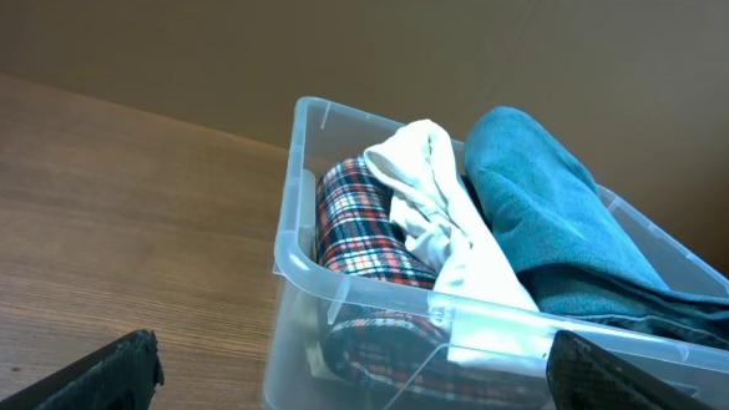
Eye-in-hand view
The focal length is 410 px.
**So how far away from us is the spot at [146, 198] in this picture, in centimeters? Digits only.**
39.4

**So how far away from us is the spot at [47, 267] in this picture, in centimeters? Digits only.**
28.8

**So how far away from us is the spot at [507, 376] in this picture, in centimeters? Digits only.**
23.1

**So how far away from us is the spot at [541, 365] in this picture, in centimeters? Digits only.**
22.5

